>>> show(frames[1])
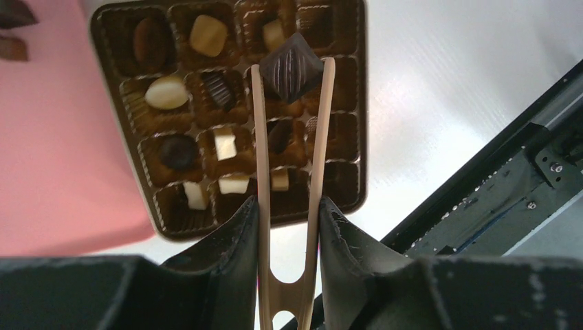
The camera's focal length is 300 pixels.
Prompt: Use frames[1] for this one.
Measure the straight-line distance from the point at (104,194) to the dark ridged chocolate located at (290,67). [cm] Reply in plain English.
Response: Straight line: 24.0 cm.

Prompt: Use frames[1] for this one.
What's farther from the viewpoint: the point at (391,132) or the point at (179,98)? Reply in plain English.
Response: the point at (391,132)

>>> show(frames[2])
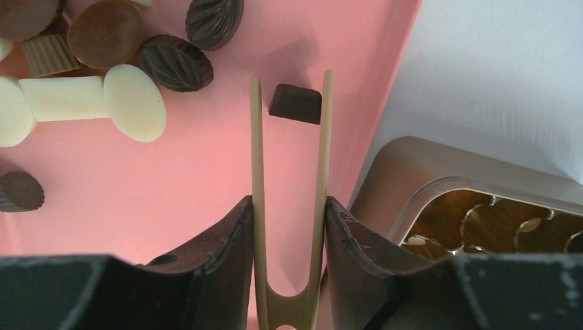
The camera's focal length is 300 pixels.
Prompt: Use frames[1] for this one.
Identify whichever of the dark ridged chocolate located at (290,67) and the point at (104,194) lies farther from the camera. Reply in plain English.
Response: It's the point at (104,194).

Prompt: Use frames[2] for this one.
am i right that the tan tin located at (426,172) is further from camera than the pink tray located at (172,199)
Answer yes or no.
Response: no

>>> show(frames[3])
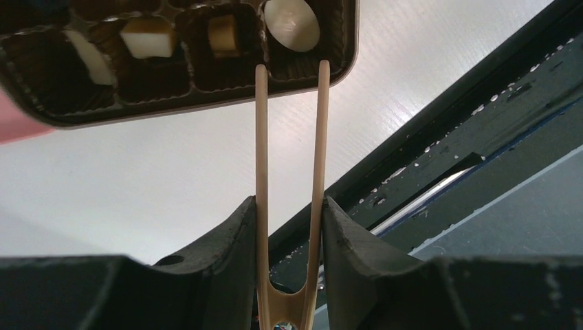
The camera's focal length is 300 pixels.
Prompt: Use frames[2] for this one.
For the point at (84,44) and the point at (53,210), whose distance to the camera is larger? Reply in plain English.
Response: The point at (53,210), it's more distant.

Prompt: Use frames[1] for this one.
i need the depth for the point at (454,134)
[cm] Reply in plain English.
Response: About 31.6 cm from the camera.

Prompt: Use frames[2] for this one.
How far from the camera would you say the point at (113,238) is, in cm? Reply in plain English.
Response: I'd say 20.6 cm.

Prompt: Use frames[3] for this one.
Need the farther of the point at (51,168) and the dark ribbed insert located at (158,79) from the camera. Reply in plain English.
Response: My answer is the point at (51,168).

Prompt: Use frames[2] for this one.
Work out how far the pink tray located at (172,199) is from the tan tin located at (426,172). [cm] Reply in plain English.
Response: It's about 15.8 cm.

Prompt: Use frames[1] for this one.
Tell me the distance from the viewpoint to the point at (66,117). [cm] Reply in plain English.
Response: 24.7 cm or so.

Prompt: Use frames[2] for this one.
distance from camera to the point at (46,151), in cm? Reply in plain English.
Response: Its depth is about 17.2 cm.

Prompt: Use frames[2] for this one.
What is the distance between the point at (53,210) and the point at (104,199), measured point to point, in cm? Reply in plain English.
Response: Around 3.5 cm.

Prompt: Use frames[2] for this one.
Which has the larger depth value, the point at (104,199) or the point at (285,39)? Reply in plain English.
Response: The point at (104,199), it's more distant.

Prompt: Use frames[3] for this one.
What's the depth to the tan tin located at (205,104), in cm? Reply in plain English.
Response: I'd say 16.6 cm.

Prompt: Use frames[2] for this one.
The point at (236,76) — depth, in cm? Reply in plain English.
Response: About 16.3 cm from the camera.

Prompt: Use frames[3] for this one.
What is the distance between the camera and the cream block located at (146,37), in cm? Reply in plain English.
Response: About 16.5 cm from the camera.

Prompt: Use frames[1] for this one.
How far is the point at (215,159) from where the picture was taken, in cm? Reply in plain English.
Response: Somewhere near 24.5 cm.

